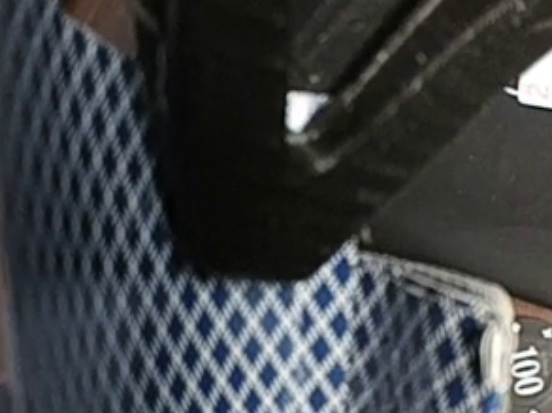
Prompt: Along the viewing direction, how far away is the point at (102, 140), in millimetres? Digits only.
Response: 62

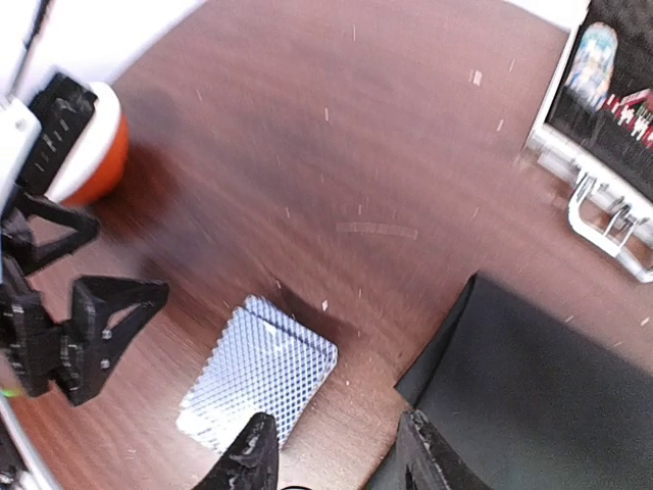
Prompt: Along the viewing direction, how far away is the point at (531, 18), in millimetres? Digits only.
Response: 297

